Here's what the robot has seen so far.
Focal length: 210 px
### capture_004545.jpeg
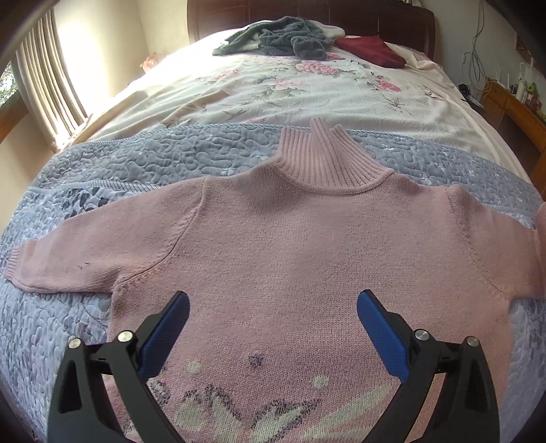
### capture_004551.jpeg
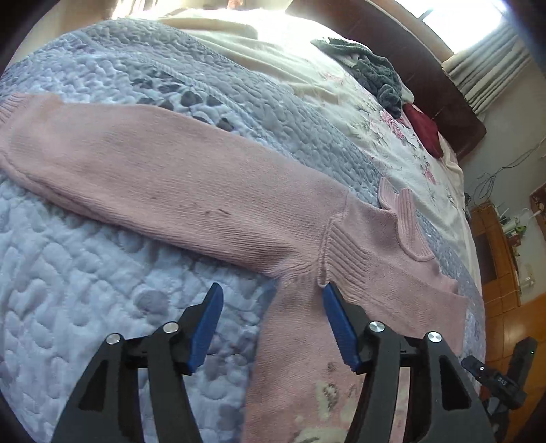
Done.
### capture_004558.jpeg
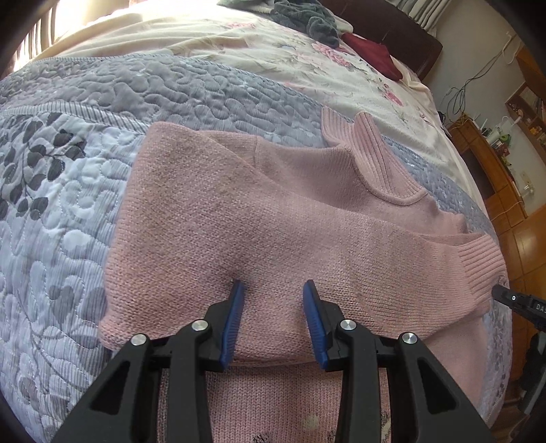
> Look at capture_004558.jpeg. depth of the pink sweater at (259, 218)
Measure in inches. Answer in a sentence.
Seen from the camera, the pink sweater at (259, 218) lies at a depth of 5.4 inches.
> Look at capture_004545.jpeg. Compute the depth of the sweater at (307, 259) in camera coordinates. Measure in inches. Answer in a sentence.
The sweater at (307, 259) lies at roughly 7.9 inches from the camera.
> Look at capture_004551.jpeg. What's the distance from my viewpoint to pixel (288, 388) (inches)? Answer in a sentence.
The depth of pixel (288, 388) is 4.9 inches.
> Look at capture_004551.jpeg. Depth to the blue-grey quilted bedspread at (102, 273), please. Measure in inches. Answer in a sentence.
Along the camera's viewing axis, the blue-grey quilted bedspread at (102, 273) is 3.9 inches out.
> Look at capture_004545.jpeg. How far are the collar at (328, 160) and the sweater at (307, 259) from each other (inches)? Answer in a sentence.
The segment joining the collar at (328, 160) and the sweater at (307, 259) has a length of 5.9 inches.
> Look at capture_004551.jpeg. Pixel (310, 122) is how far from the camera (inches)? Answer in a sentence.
Seen from the camera, pixel (310, 122) lies at a depth of 12.3 inches.
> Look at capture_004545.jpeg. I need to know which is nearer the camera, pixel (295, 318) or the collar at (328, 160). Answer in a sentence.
In the depth comparison of pixel (295, 318) and the collar at (328, 160), the closer one is pixel (295, 318).
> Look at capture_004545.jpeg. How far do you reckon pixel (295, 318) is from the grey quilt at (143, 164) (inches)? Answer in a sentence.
The actual distance between pixel (295, 318) and the grey quilt at (143, 164) is close to 13.1 inches.
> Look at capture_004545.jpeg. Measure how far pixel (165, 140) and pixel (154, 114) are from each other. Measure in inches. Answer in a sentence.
The actual distance between pixel (165, 140) and pixel (154, 114) is close to 6.5 inches.
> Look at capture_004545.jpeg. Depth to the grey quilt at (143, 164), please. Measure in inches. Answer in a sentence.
The grey quilt at (143, 164) is at a depth of 11.7 inches.
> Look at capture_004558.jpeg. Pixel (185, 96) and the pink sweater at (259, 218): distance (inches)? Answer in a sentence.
The estimated distance from the pink sweater at (259, 218) to pixel (185, 96) is 6.5 inches.
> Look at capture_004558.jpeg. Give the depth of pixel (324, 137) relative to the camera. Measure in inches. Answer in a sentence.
From the lens, pixel (324, 137) is about 9.8 inches away.
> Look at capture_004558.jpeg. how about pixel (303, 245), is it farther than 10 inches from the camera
no
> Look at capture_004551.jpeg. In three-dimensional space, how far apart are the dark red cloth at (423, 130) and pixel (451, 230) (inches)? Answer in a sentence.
The dark red cloth at (423, 130) and pixel (451, 230) sit about 26.9 inches from each other.
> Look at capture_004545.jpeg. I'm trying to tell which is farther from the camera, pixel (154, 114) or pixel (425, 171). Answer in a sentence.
Between pixel (154, 114) and pixel (425, 171), the greater distance from the camera belongs to pixel (154, 114).
